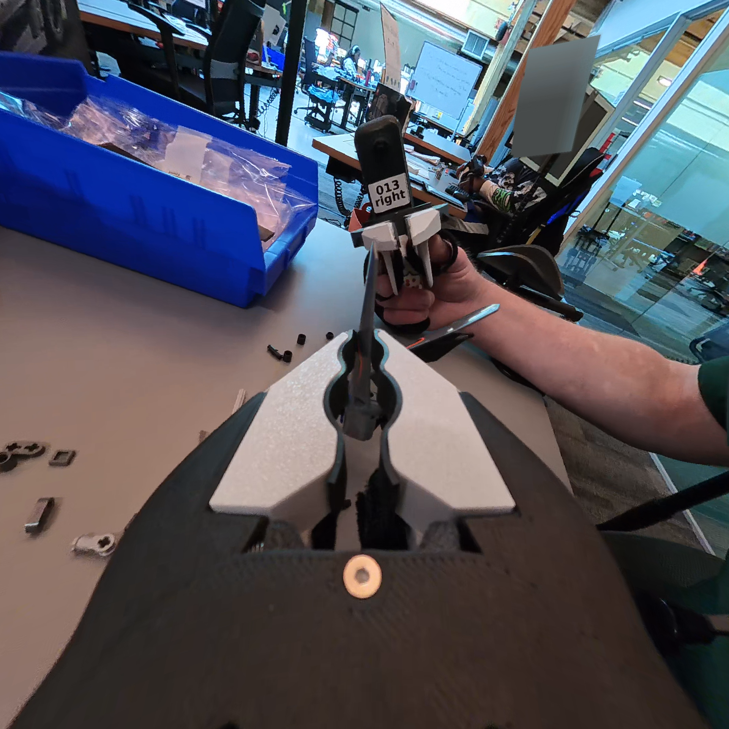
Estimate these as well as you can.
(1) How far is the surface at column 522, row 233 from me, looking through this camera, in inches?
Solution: 66.6 inches.
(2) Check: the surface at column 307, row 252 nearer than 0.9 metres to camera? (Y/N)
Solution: Y.
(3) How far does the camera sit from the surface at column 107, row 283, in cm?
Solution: 26.4 centimetres.
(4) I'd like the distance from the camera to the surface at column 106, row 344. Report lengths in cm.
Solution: 22.2 centimetres.
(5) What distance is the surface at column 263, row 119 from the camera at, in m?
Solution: 3.469 metres.
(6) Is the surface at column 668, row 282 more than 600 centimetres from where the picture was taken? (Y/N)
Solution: N.
